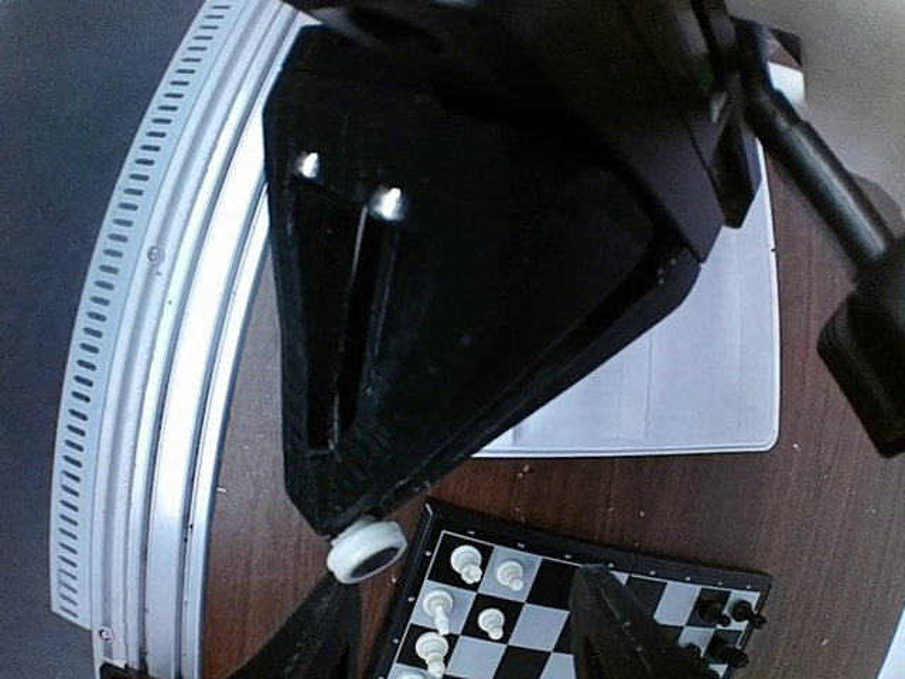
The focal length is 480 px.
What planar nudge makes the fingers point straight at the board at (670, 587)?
14.1 centimetres to the right and 17.9 centimetres down should do it.
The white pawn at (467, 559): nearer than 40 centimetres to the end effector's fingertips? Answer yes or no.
yes
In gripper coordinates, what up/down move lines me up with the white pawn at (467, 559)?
The TCP, moving up or down in the gripper's own frame to center on the white pawn at (467, 559), needs to go 13.1 centimetres down.
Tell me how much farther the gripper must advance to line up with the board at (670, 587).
That'd be 12.0 centimetres.
